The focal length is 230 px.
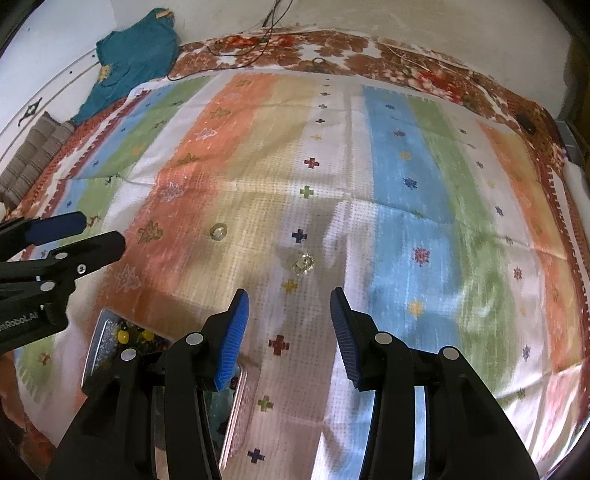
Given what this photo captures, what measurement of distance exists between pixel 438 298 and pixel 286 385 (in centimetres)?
18.0

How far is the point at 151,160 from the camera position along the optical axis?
32.1 centimetres

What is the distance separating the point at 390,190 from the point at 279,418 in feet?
0.942

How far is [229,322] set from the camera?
0.090m

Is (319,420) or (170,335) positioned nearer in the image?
(319,420)

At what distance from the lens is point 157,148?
0.336 metres

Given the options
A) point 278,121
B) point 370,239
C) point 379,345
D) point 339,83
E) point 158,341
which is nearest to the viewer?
point 379,345

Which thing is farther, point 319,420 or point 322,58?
point 322,58

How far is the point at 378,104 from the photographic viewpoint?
1.318 feet

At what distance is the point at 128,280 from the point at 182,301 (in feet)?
0.268

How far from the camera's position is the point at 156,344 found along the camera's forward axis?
0.183 metres

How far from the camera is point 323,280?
0.734ft

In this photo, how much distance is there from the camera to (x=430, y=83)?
0.478 meters

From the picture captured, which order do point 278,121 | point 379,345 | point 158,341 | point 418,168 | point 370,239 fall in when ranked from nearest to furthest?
point 379,345, point 158,341, point 370,239, point 418,168, point 278,121

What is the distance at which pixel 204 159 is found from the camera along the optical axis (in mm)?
316

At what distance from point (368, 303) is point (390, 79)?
2.014 feet

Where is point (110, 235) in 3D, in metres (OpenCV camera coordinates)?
(-0.106, -0.003, 0.102)

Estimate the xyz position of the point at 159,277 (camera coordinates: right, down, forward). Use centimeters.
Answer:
(-15.4, 4.3, 22.7)

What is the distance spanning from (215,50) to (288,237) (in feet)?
2.667

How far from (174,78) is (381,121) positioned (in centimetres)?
63.9

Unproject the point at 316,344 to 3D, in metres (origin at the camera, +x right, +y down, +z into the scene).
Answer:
(0.020, 0.093, 0.191)

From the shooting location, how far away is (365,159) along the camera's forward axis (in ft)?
1.007

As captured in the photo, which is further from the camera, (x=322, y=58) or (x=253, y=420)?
(x=322, y=58)
